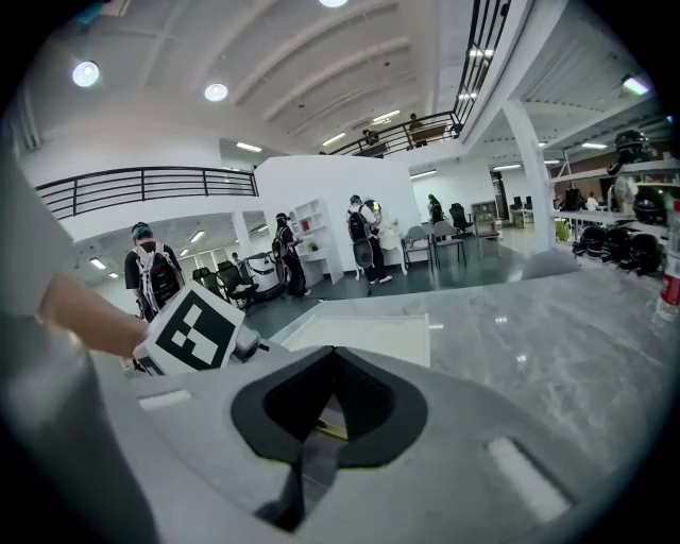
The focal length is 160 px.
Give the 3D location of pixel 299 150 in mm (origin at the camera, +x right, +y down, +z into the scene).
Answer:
(-1622, -5051, 5891)

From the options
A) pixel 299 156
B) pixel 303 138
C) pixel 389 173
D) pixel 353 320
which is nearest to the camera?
pixel 353 320

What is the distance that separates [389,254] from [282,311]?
2.275 m

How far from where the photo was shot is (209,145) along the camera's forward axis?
312.1 centimetres

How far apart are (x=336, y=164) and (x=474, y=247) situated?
357.9cm

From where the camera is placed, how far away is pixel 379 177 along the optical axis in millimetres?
2811

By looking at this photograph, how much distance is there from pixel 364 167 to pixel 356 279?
88.92 inches

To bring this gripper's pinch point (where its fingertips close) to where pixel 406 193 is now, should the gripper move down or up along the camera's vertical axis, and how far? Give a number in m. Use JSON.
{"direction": "up", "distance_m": 1.440}

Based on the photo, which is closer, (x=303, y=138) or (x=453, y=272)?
(x=453, y=272)

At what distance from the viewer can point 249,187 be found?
4182 millimetres

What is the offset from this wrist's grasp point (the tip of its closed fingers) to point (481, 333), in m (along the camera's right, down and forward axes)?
(0.300, 0.079, 0.140)

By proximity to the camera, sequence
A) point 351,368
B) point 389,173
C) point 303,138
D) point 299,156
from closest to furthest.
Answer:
point 351,368, point 389,173, point 299,156, point 303,138

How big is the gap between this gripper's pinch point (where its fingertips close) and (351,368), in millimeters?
33

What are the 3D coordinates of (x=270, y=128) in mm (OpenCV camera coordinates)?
(-2534, -5341, 4698)

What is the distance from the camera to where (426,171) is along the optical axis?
381.0 centimetres

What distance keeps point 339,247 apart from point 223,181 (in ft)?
12.045

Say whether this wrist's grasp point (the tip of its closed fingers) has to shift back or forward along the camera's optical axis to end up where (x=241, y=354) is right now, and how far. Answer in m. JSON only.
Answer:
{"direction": "forward", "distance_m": 0.023}

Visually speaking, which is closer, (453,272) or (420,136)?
(453,272)

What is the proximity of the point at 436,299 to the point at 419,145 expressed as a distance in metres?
4.998

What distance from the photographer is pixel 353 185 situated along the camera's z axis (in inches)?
120.05

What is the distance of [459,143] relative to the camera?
2.802 metres

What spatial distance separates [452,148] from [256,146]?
5997mm

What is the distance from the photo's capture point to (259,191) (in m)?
4.058

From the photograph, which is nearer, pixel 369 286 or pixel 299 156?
pixel 369 286

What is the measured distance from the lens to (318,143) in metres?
6.403

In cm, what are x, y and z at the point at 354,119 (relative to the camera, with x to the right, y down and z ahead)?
(72.5, -619.9, 525.7)

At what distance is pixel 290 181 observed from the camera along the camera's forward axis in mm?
3536
